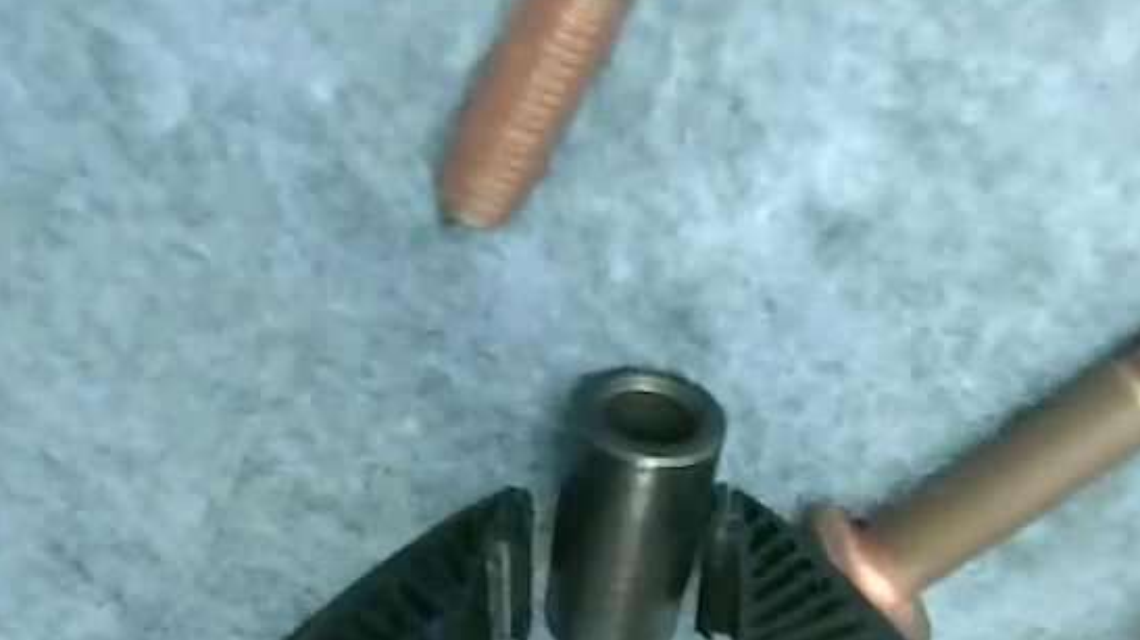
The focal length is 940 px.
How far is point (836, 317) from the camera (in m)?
0.105
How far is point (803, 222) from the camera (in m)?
0.099
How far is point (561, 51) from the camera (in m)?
0.085
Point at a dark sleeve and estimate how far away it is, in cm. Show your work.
Pixel: (630, 511)
Edges: (558, 504), (704, 529)
Span in pixels = sqrt((704 - 558)**2 + (529 - 504)**2) = 148 px
Real span ~ 1.7 cm
Depth = focal length * real span / span in pixels = 940 * 1.7 / 148 = 10.8 cm
